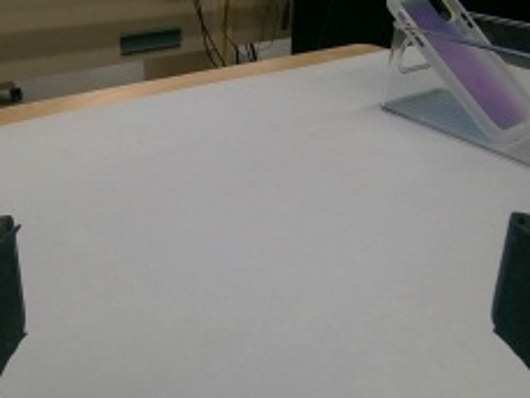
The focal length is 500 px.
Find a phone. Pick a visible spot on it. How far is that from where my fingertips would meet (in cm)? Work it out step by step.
Where the fingertips would meet: pixel (247, 237), depth ≈ 11.4 cm
Phone: pixel (433, 19), depth ≈ 41.2 cm
Forward = object depth - fingertip depth = 41.2 - 11.4 = 29.8 cm
Right of the fingertips ≈ 18.0 cm
Down from the fingertips ≈ -16.0 cm
Total distance = √(forward² + right² + down²) = √(29.8² + 18.0² + (-16.0)²) = 38.3 cm
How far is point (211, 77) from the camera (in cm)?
56.7
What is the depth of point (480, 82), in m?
0.38
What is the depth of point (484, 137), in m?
0.38
